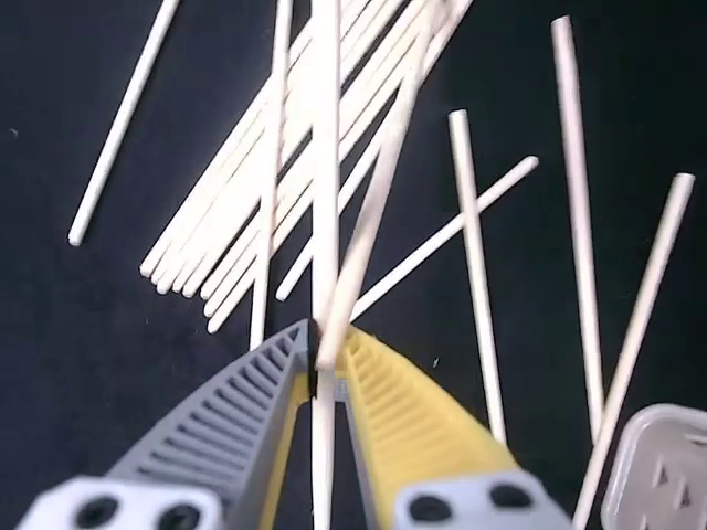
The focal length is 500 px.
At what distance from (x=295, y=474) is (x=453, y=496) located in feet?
0.654

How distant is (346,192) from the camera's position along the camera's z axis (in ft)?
0.802

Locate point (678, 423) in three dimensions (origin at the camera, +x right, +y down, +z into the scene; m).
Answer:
(0.147, 0.072, 0.226)

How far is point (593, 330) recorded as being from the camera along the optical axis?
0.237 meters

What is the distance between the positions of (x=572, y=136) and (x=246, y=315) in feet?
0.587

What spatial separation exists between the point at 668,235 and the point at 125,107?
27.2 cm

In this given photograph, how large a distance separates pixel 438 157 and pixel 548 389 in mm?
125

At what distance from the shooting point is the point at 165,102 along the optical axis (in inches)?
10.22

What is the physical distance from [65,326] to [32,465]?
7.8 centimetres

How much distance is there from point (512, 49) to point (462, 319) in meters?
0.132

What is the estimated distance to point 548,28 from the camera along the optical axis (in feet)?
0.774

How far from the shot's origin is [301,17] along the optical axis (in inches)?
9.80

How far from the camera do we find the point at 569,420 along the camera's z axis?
9.55 inches

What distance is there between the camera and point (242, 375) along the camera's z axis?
0.114m

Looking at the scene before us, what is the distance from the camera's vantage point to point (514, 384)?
0.805 feet

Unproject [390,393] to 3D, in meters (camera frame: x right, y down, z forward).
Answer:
(0.008, 0.028, 0.108)

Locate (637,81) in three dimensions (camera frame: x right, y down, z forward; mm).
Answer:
(132, -85, 232)

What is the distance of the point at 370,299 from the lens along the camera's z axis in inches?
9.68
